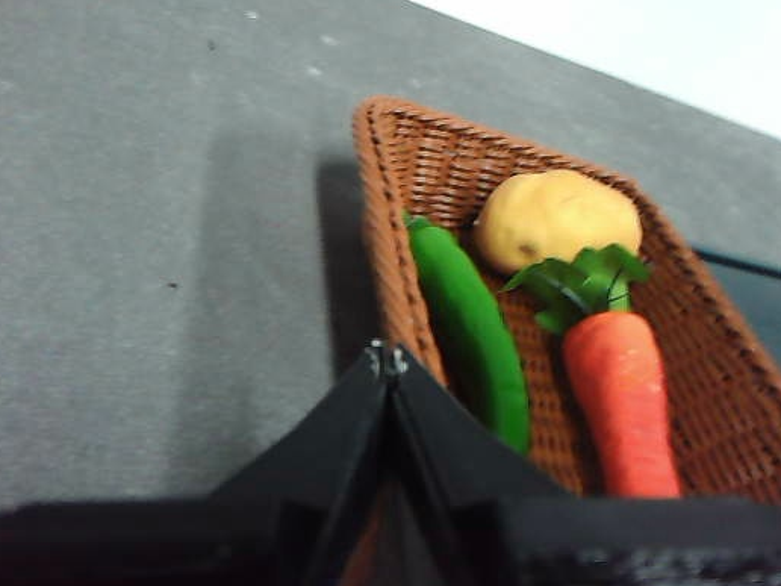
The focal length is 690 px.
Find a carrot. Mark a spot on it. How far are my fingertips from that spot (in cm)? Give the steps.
Where the fingertips would meet: at (387, 367), depth ≈ 13.3 cm
Carrot: at (618, 388), depth ≈ 28.8 cm
Forward = object depth - fingertip depth = 28.8 - 13.3 = 15.5 cm
Right of the fingertips ≈ 9.6 cm
Down from the fingertips ≈ 4.0 cm
Distance = √(forward² + right² + down²) = √(15.5² + 9.6² + 4.0²) = 18.7 cm
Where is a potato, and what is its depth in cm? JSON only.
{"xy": [559, 218], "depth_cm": 34.7}
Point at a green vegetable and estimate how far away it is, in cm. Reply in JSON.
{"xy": [468, 324], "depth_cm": 29.0}
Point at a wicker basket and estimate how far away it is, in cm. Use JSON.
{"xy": [392, 218], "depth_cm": 28.1}
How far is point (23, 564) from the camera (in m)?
0.051
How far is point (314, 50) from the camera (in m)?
0.547
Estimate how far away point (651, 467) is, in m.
0.263
